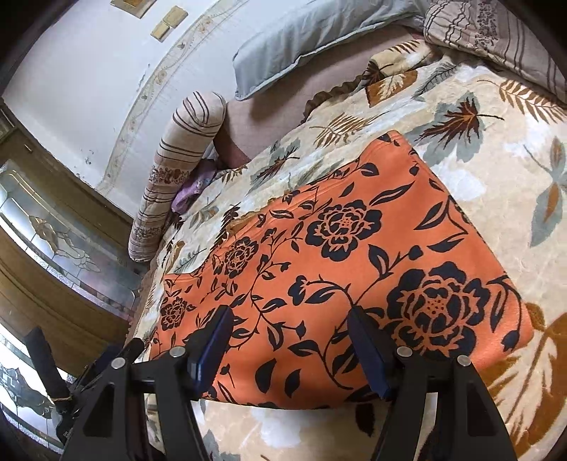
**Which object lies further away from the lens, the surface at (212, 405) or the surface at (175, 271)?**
I think the surface at (175, 271).

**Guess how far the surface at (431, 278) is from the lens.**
114 mm from the camera.

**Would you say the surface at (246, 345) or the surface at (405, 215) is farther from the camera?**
My answer is the surface at (246, 345).

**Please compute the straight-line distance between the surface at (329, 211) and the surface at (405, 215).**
Approximately 89 mm.

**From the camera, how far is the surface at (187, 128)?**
460 mm from the camera.

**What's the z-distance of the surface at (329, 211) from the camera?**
The camera is 229 mm from the surface at (329, 211).

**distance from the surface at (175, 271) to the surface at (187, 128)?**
385 mm or so.

